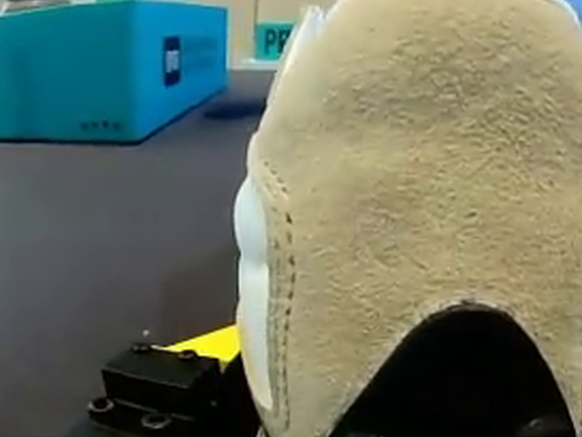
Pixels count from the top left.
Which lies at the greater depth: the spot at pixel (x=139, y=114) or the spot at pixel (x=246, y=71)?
The spot at pixel (x=246, y=71)
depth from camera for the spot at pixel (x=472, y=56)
5.2 cm
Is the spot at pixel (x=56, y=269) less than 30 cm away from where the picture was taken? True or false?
True
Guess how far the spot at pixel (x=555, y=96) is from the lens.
5.0 cm
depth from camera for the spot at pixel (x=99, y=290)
20.5 cm
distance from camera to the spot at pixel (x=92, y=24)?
38.6 cm
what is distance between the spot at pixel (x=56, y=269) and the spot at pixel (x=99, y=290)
3.7 cm
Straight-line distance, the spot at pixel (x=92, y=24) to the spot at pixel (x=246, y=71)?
63.5 cm
